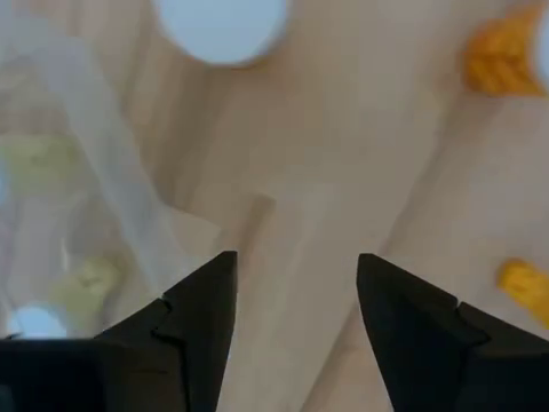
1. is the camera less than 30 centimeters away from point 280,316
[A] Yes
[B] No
A
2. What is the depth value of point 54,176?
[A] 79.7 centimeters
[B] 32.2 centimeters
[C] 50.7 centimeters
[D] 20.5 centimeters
D
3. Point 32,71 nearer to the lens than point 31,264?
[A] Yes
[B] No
A
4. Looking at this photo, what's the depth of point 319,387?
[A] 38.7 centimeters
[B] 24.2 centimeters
B
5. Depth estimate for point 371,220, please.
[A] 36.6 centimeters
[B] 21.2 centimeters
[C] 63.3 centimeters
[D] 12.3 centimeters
B
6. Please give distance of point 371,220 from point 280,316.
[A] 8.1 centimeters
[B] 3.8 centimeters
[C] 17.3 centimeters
A
